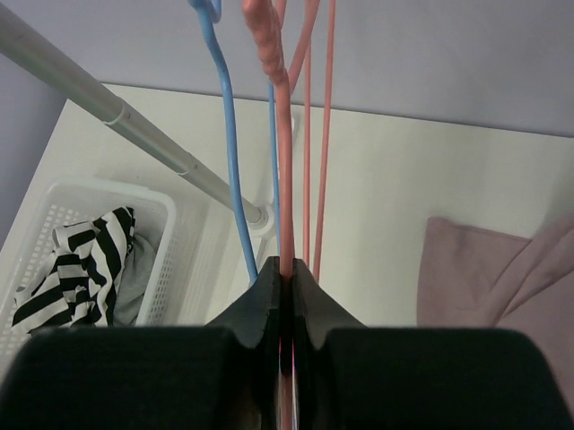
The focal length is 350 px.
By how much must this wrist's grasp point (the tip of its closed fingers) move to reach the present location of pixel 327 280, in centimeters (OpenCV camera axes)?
(5.7, 7.3, 37.3)

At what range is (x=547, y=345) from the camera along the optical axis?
39.2 cm

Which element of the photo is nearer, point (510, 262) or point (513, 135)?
point (510, 262)

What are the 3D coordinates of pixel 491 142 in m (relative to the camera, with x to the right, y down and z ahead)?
(0.294, -0.112, 0.511)

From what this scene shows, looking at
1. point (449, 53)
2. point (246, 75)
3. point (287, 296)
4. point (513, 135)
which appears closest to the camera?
point (287, 296)

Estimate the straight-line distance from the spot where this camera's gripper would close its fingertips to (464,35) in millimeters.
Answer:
355

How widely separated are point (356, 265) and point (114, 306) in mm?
355

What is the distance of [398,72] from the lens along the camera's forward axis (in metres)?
0.453

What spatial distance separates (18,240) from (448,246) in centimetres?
80.4

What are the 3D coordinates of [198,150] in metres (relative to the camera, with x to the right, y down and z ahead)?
(-0.168, -0.124, 0.642)

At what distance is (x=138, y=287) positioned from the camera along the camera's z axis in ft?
1.707

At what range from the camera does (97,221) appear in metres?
0.541

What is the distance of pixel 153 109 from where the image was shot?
0.696 m

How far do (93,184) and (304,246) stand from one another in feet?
1.143

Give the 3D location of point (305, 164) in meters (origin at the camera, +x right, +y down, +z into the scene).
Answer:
(0.024, -0.088, 0.570)

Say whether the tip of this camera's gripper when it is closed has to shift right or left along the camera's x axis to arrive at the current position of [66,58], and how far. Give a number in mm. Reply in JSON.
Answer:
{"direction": "left", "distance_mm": 122}

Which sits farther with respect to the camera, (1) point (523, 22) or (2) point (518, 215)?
(2) point (518, 215)

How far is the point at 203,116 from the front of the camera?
659 millimetres

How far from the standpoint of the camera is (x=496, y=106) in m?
0.467

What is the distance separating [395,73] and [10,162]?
2.582 feet

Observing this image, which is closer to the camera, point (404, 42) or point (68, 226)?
point (404, 42)

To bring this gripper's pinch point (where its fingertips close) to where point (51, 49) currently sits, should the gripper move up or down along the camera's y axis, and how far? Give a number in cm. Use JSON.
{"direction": "up", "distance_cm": 10.8}

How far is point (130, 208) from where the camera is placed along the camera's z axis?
1.878ft

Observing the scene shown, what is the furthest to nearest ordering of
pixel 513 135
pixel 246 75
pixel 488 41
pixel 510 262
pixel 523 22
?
1. pixel 246 75
2. pixel 513 135
3. pixel 510 262
4. pixel 488 41
5. pixel 523 22

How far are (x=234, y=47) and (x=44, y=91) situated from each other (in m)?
0.540

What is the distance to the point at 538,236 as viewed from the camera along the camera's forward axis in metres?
0.455

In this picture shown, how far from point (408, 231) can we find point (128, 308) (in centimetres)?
42.5
